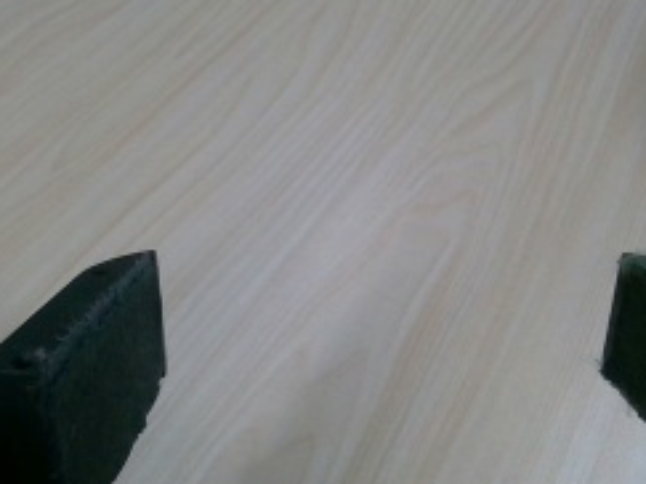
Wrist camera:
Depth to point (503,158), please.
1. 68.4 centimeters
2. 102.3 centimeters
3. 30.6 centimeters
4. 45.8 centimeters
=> 3.
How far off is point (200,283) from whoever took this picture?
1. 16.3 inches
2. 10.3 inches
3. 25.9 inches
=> 2.
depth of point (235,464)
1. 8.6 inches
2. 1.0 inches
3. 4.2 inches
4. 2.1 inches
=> 1.
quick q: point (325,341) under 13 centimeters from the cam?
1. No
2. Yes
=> 1.
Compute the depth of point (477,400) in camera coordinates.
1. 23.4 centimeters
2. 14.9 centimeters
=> 1.
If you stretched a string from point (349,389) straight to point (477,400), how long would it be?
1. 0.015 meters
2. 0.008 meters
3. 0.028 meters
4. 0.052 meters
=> 4.
